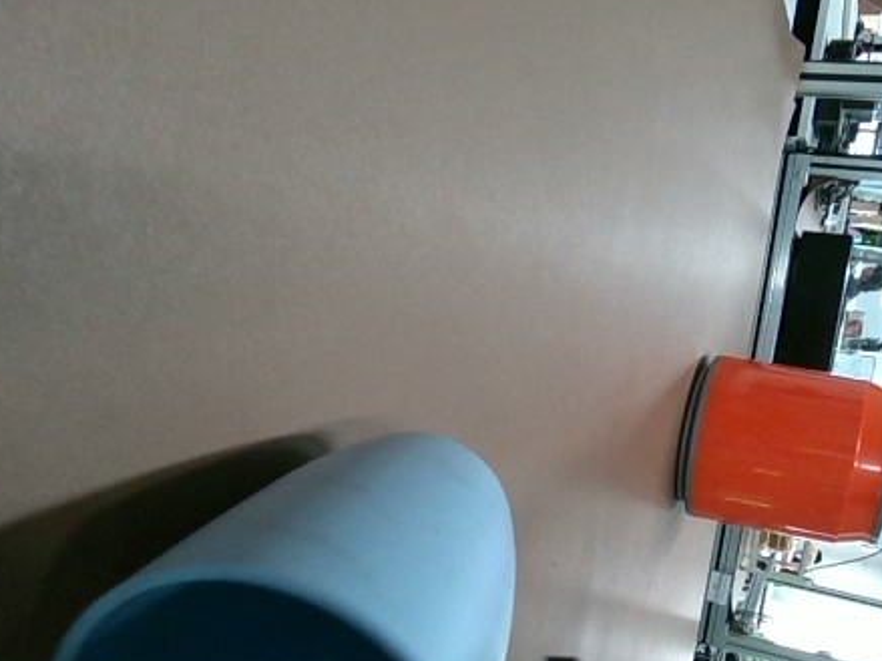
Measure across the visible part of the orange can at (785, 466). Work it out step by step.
Actual span ~ 16.4 cm
Endpoints: (774, 529), (802, 371)
Span in pixels = sqrt((802 - 774)**2 + (529 - 371)**2) = 160 px
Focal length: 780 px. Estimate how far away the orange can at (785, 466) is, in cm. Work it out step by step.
Distance = focal length * actual span / span in pixels = 780 * 16.4 / 160 = 79.9 cm
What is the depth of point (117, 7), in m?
0.140
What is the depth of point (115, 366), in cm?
15.2
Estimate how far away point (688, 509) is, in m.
0.839
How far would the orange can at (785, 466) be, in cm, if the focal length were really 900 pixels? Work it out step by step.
Distance = focal length * actual span / span in pixels = 900 * 16.4 / 160 = 92.2 cm
